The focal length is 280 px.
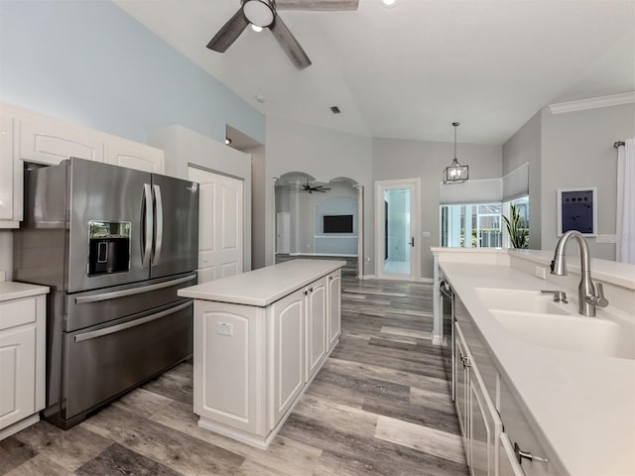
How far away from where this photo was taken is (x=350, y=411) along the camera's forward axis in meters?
1.85

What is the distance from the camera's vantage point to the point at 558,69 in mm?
2998

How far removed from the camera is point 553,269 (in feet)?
3.89

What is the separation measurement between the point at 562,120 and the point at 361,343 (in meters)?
4.14

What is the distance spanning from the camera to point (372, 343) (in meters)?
2.90

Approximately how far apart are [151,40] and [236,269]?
111 inches

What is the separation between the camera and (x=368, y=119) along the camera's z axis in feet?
17.0

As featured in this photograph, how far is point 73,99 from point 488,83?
4338 millimetres

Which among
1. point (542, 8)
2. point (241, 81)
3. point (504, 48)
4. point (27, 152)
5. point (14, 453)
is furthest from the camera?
point (241, 81)

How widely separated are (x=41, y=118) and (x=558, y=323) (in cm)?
323

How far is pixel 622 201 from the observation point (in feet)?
11.6

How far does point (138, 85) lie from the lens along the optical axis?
116 inches

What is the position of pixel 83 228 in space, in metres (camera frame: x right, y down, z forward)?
(-1.46, -0.06, 1.73)

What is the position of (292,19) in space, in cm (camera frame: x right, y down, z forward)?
(-25, -218, 275)

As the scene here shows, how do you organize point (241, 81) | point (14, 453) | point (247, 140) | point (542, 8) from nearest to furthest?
point (14, 453), point (542, 8), point (241, 81), point (247, 140)

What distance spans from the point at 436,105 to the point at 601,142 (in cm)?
218

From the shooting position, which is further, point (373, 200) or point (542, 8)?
point (373, 200)

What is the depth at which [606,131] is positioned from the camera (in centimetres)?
365

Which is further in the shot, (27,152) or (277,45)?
(277,45)

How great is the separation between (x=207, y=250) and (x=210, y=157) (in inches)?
42.9

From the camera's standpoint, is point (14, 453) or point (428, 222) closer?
point (14, 453)

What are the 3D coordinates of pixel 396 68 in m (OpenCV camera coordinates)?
(0.92, -1.97, 3.22)

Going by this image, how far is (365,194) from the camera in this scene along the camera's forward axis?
6516 millimetres
